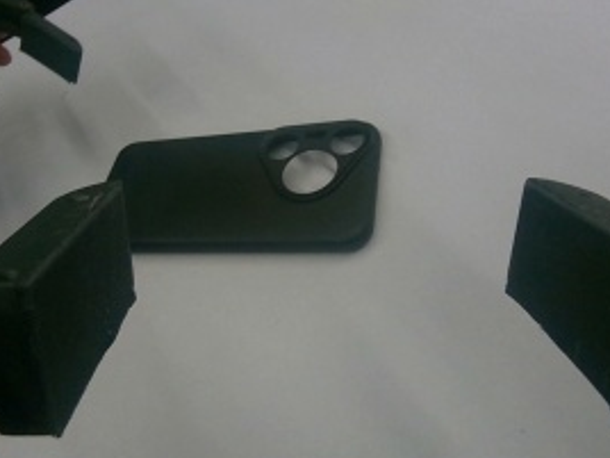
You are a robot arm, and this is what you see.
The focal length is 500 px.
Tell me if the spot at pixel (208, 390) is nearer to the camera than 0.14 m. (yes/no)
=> no
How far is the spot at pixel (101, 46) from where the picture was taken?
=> 0.409 m
